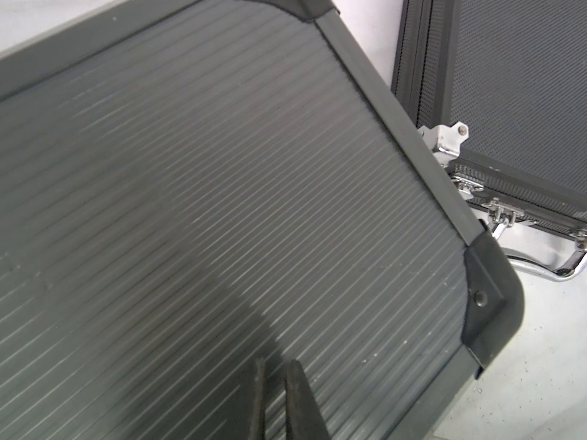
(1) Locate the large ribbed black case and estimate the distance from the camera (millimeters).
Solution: <156, 200>, 90 millimetres
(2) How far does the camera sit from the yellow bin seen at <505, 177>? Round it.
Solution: No yellow bin in view, so I can't say.
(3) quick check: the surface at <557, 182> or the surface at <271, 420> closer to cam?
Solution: The surface at <271, 420>
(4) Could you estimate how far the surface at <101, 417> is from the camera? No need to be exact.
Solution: 79 millimetres
